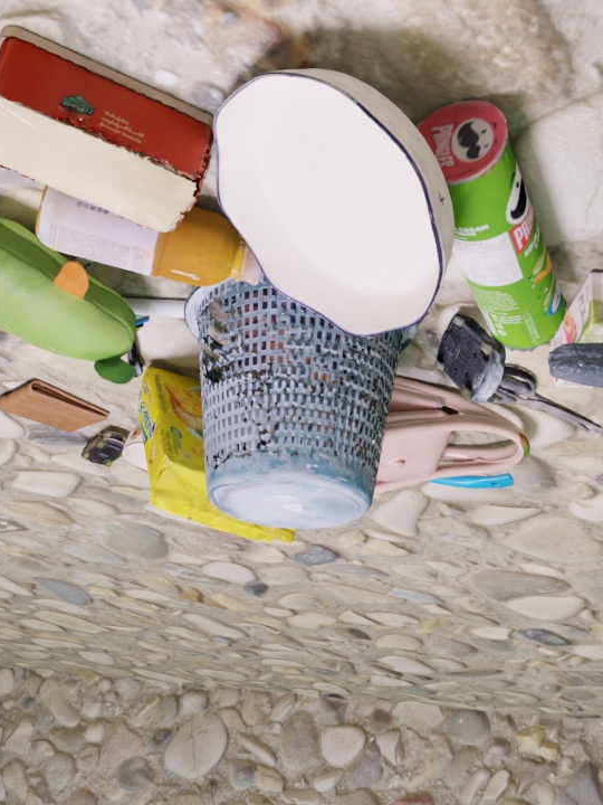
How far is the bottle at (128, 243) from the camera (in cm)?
86.0
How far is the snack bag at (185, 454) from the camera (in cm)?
110.0
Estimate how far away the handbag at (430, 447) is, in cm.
115.7
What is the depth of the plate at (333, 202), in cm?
72.7
